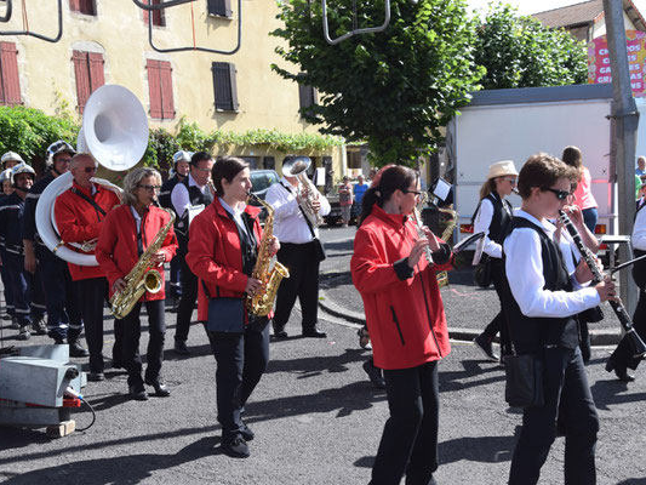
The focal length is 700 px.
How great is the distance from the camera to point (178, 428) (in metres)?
4.87

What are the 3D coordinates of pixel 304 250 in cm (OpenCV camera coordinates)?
(-19, 8, 739)

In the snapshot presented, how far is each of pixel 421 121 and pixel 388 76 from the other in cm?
111

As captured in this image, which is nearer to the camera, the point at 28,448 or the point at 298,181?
the point at 28,448

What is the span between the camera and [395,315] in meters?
3.34

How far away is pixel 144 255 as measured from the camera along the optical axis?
5.31 metres

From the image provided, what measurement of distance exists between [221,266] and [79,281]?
227 centimetres

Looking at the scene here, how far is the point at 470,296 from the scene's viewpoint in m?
9.31

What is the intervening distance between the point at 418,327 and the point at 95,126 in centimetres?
471

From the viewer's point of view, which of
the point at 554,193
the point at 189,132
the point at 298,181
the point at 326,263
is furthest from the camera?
the point at 189,132

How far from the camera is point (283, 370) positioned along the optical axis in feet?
20.7

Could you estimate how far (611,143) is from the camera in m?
6.86

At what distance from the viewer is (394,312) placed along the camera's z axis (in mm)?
3341

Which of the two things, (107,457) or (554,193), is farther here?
(107,457)

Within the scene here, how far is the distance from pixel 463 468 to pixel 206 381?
2.68 meters

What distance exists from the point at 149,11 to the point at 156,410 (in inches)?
114

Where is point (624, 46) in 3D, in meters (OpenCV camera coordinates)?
(2.83, -1.84, 6.54)

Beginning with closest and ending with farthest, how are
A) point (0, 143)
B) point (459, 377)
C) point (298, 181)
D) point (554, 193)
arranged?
point (554, 193)
point (459, 377)
point (298, 181)
point (0, 143)

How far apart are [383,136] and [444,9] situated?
229 cm

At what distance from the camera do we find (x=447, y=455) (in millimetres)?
4268

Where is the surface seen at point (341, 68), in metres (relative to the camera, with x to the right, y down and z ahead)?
(0.29, -2.81, 11.25)

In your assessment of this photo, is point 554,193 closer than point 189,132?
Yes

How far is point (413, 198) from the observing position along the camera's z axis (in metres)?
3.49
